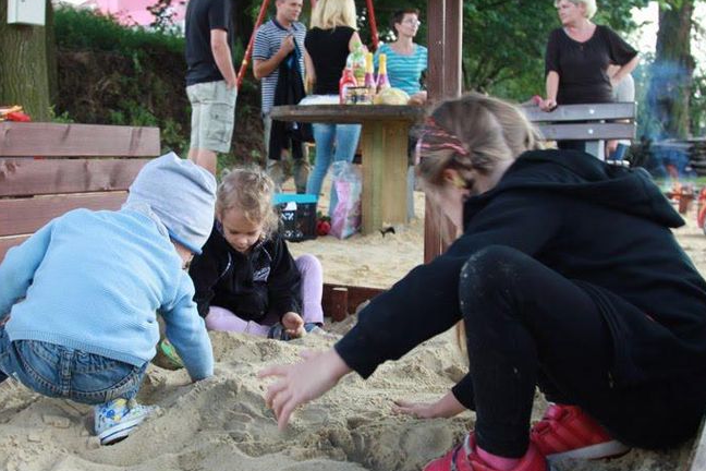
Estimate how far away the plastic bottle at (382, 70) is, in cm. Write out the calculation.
Endpoints: (378, 52), (383, 91)
True size ~ 28.1 cm
Size in pixels = sqrt((383 - 378)**2 + (91 - 52)**2) = 39 px
Focal length ~ 910 px
Distance = focal length * true size / size in pixels = 910 * 28.1 / 39 = 655.7 cm
